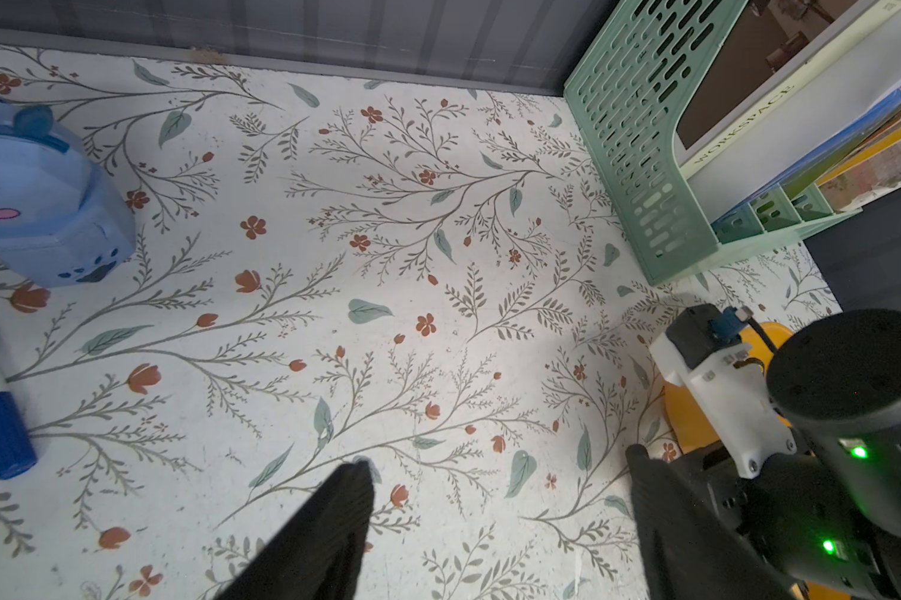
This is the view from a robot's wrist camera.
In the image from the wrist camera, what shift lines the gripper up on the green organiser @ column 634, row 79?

Right 13.9 centimetres / up 5.3 centimetres.

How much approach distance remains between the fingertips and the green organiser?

37.1 centimetres.

